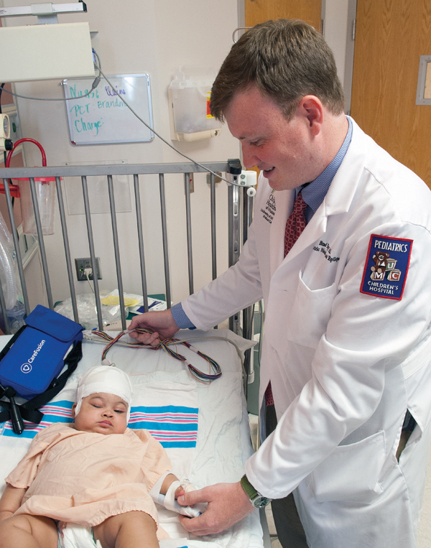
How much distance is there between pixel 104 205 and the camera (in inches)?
110

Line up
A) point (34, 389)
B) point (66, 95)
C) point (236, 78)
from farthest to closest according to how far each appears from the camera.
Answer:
point (66, 95) > point (34, 389) > point (236, 78)

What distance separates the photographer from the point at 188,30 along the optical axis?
2.73 metres

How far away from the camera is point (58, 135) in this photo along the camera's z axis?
2643 mm

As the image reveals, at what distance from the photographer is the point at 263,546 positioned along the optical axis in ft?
3.34

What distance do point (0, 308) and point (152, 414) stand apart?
3.14 feet

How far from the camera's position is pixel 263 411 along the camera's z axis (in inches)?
53.9

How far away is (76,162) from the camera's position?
2.71 m

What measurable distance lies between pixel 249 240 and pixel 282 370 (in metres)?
0.48

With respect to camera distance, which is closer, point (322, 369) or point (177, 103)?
point (322, 369)

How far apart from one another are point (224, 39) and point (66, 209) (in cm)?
147

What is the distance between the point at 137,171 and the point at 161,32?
1.35 metres

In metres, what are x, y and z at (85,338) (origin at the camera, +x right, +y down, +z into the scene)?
(-0.50, 0.25, 1.73)

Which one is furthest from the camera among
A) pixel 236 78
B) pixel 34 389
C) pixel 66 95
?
pixel 66 95

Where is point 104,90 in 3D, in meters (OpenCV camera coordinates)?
(-0.64, -1.06, 2.59)

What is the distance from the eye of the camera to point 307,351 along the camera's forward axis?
1.08m

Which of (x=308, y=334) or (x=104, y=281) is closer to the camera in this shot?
(x=308, y=334)

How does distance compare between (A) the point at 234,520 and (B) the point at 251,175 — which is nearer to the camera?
(A) the point at 234,520

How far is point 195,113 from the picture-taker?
2.73 metres

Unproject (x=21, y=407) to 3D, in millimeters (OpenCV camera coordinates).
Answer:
(-595, 409, 1378)

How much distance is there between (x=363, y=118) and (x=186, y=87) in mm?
1332

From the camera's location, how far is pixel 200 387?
1.50m

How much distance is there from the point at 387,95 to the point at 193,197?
1424mm
